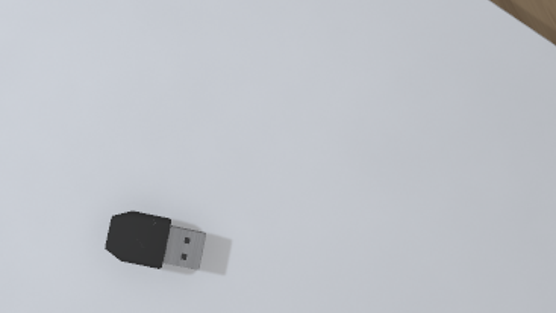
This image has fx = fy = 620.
The plug at (153, 241) sits 198 mm from the camera.
The picture puts the box at (197, 111) at a depth of 209 mm.
The surface at (120, 180) is at a depth of 205 mm.
The distance from the camera to the surface at (390, 309) comes out to 219 mm.
Going straight from the box at (197, 111) to the surface at (297, 201) covers 46 mm.
The surface at (434, 86) is at a depth of 223 mm.
